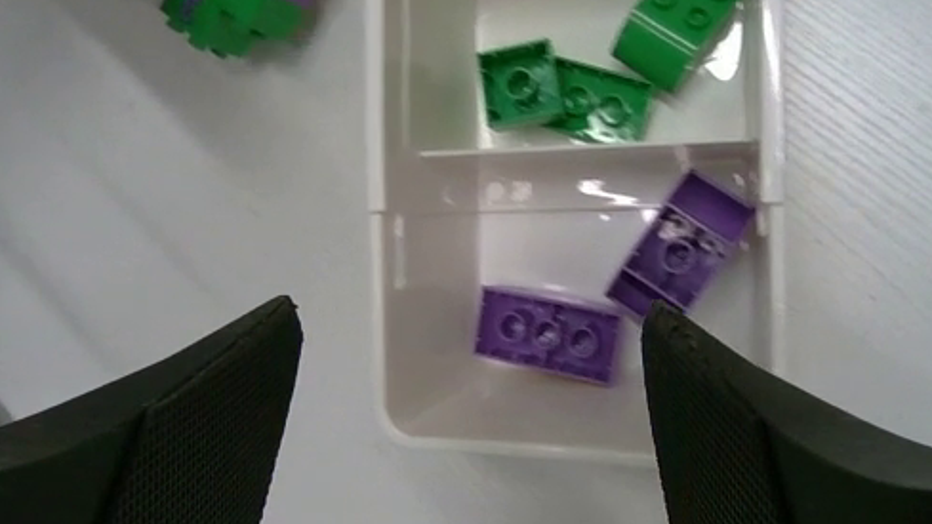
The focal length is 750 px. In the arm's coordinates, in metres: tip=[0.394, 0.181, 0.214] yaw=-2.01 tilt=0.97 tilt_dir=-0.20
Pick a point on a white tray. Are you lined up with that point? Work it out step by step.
White tray: pixel (389, 52)
Spot straight below the gripper: (614, 292)
Offset right in the picture ≈ -0.074 m
Offset up in the picture ≈ 0.089 m
Picture right, in the arm's axes = (cos(yaw), sin(yaw)) = (cos(-2.01), sin(-2.01)) = (-0.425, -0.905)
Picture up, in the arm's axes = (-sin(yaw), cos(yaw)) = (0.905, -0.425)
Move = offset right · picture right + offset up · picture up = -0.074 · (-0.425, -0.905) + 0.089 · (0.905, -0.425) = (0.112, 0.029) m
New position = tip + move = (0.394, 0.181) + (0.112, 0.029) = (0.506, 0.210) m
Distance to move = √(0.112² + 0.029²) = 0.116 m
Lined up (within 0.02 m)? 0.116 ≥ 0.02, so no
